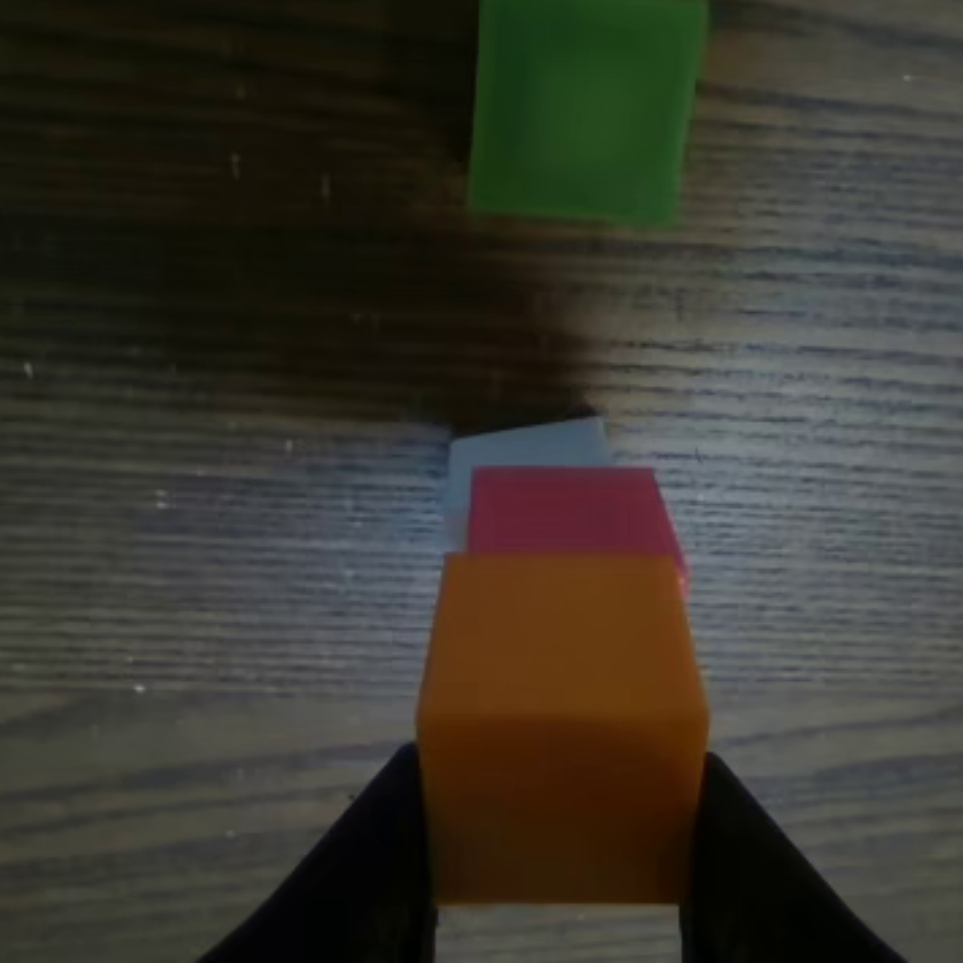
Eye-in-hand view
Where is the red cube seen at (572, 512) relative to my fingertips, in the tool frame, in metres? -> 0.001m right, then 0.020m up, then 0.030m forward
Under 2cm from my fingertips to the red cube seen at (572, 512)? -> No
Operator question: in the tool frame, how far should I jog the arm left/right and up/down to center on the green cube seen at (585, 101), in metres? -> 0.002m right, then 0.069m up
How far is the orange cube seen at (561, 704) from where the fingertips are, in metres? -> About 0.022m
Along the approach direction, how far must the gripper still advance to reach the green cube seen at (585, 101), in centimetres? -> About 3.9cm
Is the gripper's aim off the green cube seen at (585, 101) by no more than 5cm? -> No
